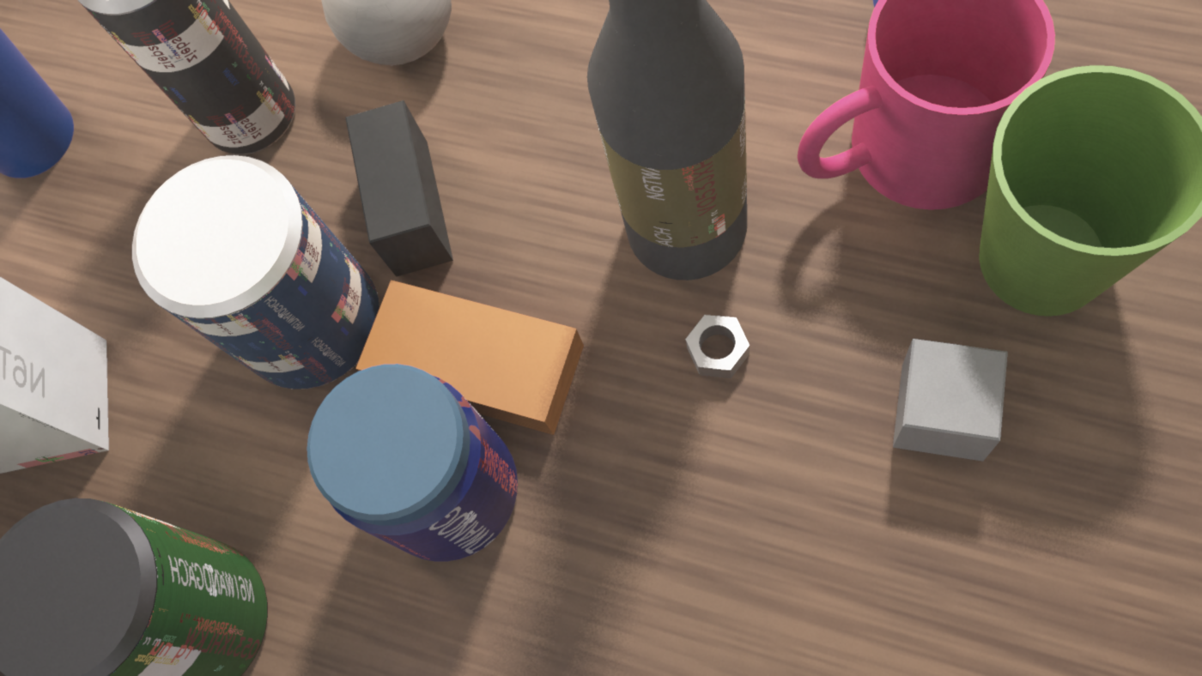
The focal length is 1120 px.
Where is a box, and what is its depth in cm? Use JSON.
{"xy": [398, 189], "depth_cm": 53.3}
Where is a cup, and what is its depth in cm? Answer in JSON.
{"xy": [1087, 185], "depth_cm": 50.6}
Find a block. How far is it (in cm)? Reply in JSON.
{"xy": [950, 400], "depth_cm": 46.9}
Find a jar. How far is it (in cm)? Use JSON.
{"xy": [412, 463], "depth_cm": 42.8}
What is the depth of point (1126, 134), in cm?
46.8
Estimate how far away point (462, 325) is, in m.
0.526
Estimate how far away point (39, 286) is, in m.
0.593
